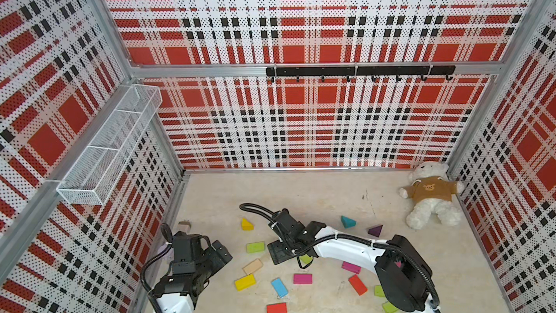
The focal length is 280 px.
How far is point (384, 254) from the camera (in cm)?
55.6
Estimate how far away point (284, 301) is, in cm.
87.9
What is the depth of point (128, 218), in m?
0.923
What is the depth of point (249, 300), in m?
0.888
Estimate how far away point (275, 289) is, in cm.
90.5
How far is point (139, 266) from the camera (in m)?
0.993
